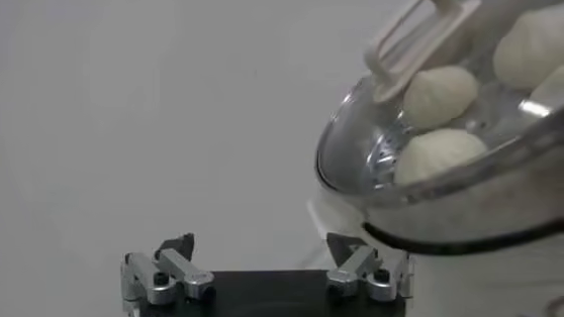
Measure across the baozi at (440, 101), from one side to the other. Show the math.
Physical size ~ 5.6 cm
Opposite edges: (434, 68), (445, 121)
Apparent size = sqrt((445 - 434)**2 + (121 - 68)**2) = 54 px
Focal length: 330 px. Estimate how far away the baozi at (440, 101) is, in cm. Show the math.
Depth = focal length * physical size / apparent size = 330 * 5.6 / 54 = 34.2 cm
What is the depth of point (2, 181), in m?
0.573
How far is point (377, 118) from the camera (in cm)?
40.2
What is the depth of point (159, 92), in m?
0.559
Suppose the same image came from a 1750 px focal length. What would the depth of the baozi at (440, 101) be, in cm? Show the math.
Depth = focal length * physical size / apparent size = 1750 * 5.6 / 54 = 181.5 cm
